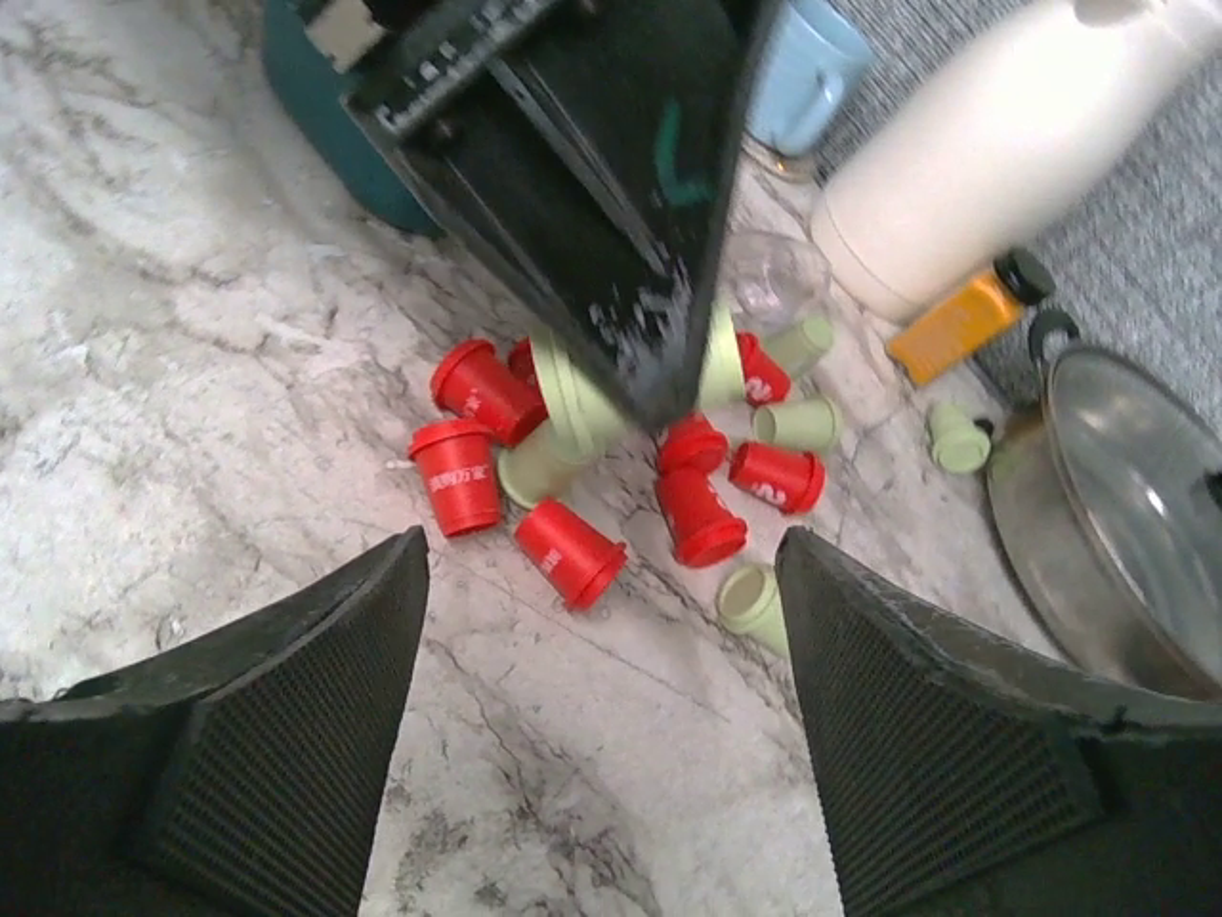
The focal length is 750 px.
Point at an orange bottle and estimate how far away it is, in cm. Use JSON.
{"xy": [995, 297], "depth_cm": 48.8}
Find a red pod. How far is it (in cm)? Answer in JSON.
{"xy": [472, 383], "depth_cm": 31.9}
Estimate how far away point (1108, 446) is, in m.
0.570
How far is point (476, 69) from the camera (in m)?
0.113
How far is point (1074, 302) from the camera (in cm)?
60.8
